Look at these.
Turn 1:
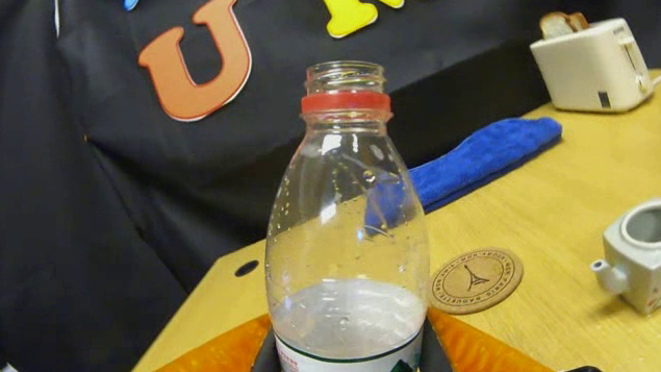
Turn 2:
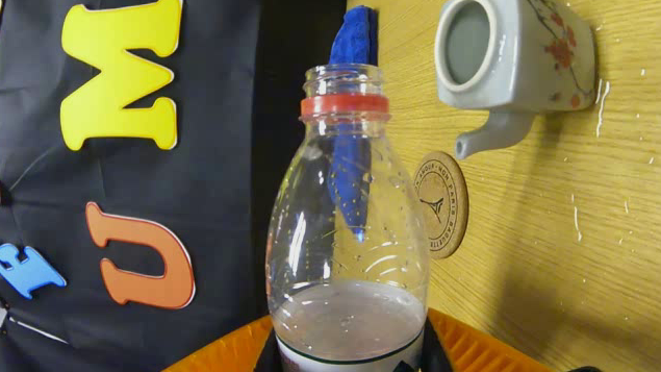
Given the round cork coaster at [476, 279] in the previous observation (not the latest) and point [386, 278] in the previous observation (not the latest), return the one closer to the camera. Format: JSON {"value": "point [386, 278] in the previous observation (not the latest)"}
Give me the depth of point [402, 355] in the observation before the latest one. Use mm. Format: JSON {"value_mm": 96}
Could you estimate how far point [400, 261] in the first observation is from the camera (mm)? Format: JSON {"value_mm": 97}
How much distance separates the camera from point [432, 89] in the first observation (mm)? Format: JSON {"value_mm": 580}
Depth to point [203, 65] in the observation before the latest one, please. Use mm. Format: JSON {"value_mm": 644}
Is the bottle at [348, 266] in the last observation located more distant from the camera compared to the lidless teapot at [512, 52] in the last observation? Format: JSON {"value": false}
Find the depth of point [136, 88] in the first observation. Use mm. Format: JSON {"value_mm": 669}
